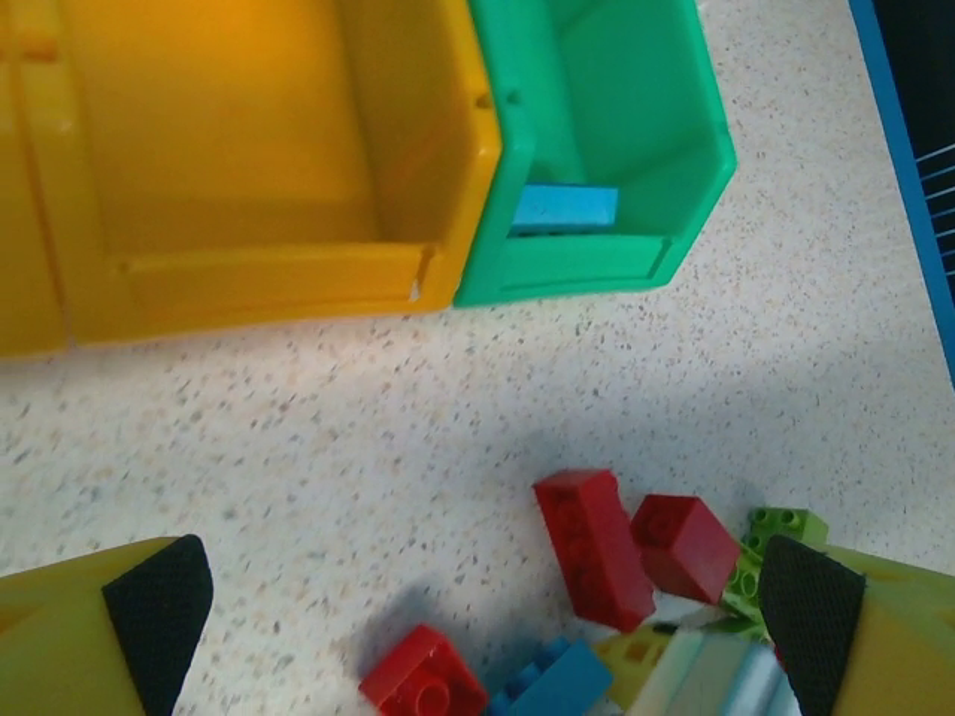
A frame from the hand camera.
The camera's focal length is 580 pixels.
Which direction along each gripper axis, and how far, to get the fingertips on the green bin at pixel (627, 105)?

0.066 meters to the right, 0.055 meters up, 0.234 meters forward

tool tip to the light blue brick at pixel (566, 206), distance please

0.185 meters

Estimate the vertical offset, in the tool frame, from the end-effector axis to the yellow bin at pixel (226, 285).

0.014 meters up

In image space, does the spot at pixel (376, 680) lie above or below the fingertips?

below

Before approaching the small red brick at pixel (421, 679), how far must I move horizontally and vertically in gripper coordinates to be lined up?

0.022 meters to the left, 0.116 meters down

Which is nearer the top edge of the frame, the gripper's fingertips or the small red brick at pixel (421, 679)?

the gripper's fingertips

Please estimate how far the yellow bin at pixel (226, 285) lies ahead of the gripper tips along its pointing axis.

0.094 meters

